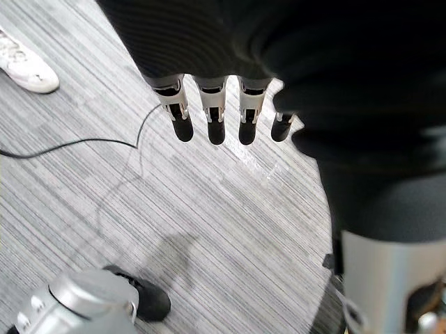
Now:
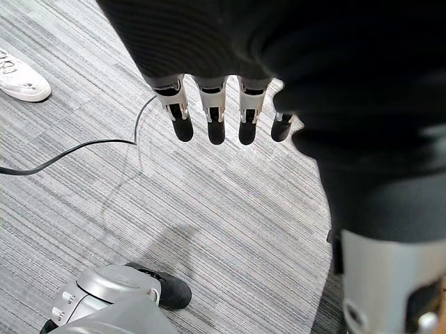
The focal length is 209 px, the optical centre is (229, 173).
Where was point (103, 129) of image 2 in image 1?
[104, 127]
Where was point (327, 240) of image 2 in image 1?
[323, 264]
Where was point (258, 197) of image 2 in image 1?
[254, 211]
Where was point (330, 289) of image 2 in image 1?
[321, 318]
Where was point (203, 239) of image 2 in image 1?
[190, 248]
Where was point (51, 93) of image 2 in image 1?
[58, 86]
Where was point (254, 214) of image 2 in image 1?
[247, 228]
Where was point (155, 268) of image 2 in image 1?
[136, 274]
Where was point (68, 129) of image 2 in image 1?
[70, 123]
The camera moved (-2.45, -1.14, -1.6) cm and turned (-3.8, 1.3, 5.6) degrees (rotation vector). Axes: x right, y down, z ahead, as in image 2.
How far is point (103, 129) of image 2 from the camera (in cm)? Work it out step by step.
Match in image 1: (104, 127)
Lens distortion: small
Corrected for the turn = (104, 127) rotated by (3.8, -1.3, -5.6) degrees = (91, 125)
Disparity in x = 91 - 103 = -12 px
Pixels from centre = 91 - 229 = -138 px
Depth = (focal length * move right - pixels from centre * move ahead) / disparity = (209 * (-2.45) - (-138) * (-1.6)) / (-12) = (-512.05 - 220.8) / (-12) = -732.85 / (-12) = 61.1 cm
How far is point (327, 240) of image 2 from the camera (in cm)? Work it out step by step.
Match in image 1: (323, 264)
Lens distortion: small
Corrected for the turn = (323, 264) rotated by (3.8, -1.3, -5.6) degrees = (323, 238)
Disparity in x = 323 - 327 = -4 px, too small to triangulate
Depth by eye ≈ 74.5 cm
